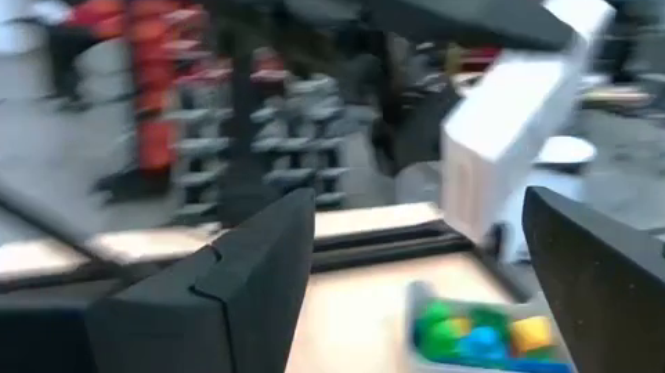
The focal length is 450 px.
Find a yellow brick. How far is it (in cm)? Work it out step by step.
Location: (530, 330)
Edge pixels: (513, 337), (549, 330)
Span in pixels = sqrt((549 - 513)**2 + (337 - 330)**2) = 37 px
Physical span ~ 4.0 cm
Distance from the camera = focal length * physical span / span in pixels = 450 * 4.0 / 37 = 48.6 cm
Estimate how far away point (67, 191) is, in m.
2.52
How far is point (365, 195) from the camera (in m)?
2.89
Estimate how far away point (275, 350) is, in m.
0.08
